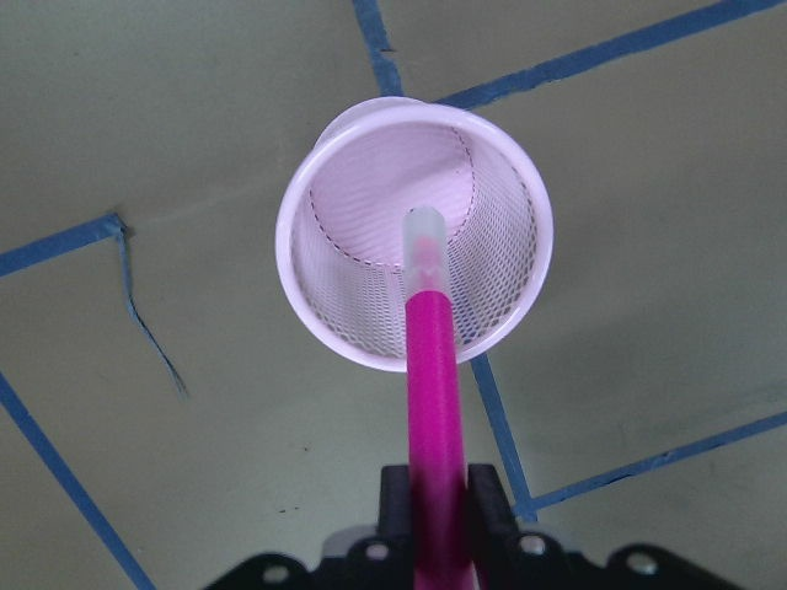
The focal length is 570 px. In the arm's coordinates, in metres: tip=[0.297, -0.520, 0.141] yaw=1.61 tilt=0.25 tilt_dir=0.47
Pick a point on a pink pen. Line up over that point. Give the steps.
Pink pen: at (444, 568)
Going straight down, the gripper lands at: (438, 500)
Gap right in the picture: about -0.003 m
Gap up in the picture: about -0.002 m
Picture right, in the arm's axes = (cos(yaw), sin(yaw)) = (cos(1.61), sin(1.61)) = (-0.039, 0.999)
Picture up, in the arm's axes = (-sin(yaw), cos(yaw)) = (-0.999, -0.039)
Move = gap right * picture right + gap up * picture up = -0.003 * (-0.039, 0.999) + (-0.002) * (-0.999, -0.039) = (0.002, -0.003) m
New position = tip + move = (0.297, -0.520) + (0.002, -0.003) = (0.299, -0.523) m
Distance to move = sqrt(0.002^2 + (-0.003)^2) = 0.004 m
Lined up to begin with (within 0.02 m)? 0.004 < 0.02, so yes
